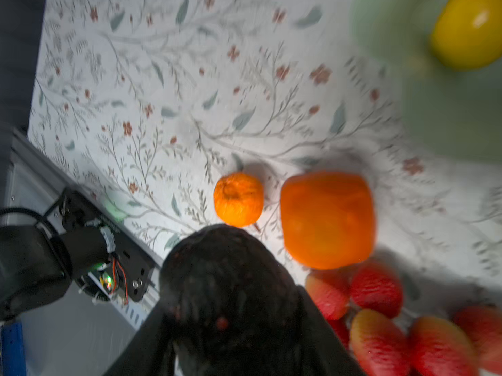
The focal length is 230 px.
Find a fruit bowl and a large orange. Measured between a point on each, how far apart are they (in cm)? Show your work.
Fruit bowl: at (498, 112), depth ≈ 16.1 cm
Large orange: at (327, 207), depth ≈ 15.4 cm
Gap in the image plane ≈ 13.7 cm
Depth gap = 16.1 - 15.4 = 0.7 cm
Distance = √(gap in the image plane² + depth gap²) = √(13.7² + 0.7²) = 13.7 cm
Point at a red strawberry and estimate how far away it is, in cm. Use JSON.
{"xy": [375, 289], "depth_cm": 17.5}
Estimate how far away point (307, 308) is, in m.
0.073
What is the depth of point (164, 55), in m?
0.282
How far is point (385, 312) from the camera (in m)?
0.171
